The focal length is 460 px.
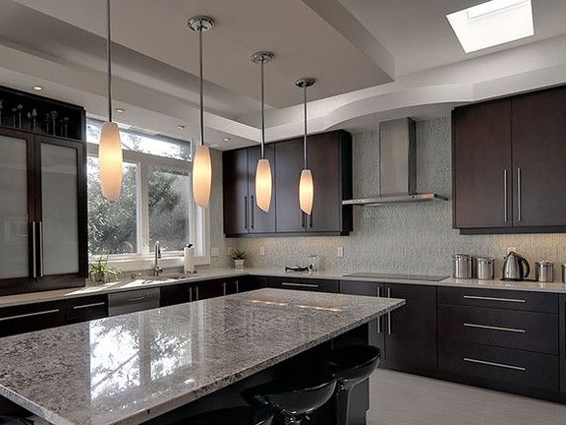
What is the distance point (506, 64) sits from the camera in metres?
4.47

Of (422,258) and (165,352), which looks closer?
(165,352)

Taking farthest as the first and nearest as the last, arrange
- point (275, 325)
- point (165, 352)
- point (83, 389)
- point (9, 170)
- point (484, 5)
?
1. point (484, 5)
2. point (9, 170)
3. point (275, 325)
4. point (165, 352)
5. point (83, 389)

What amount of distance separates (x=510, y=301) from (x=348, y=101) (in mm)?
2593

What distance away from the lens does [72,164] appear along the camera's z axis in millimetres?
3734

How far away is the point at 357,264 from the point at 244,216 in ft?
4.80

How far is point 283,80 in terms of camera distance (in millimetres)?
3349

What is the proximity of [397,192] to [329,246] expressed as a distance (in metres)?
1.08

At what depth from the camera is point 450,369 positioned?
13.6ft

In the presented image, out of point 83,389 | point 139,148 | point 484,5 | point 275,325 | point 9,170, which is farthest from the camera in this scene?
point 139,148

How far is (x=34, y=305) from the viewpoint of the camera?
3.06 meters

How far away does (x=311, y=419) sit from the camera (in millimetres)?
2734

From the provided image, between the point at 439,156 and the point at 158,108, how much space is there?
9.14ft

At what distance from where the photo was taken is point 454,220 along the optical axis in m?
4.51

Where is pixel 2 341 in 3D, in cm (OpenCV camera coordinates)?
(-124, 57, 183)

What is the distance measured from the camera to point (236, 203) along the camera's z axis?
5783 mm

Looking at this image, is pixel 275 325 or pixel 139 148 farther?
pixel 139 148

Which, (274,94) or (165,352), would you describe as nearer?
(165,352)

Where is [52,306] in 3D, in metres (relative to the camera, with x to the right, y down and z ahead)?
(-1.73, 0.71, 3.18)

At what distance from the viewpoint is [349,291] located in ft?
15.0

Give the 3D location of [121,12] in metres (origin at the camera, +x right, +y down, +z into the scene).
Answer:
(-0.84, -1.03, 2.31)

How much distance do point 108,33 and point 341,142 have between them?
3282 mm

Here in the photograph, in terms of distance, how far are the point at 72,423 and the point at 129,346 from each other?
2.59 feet
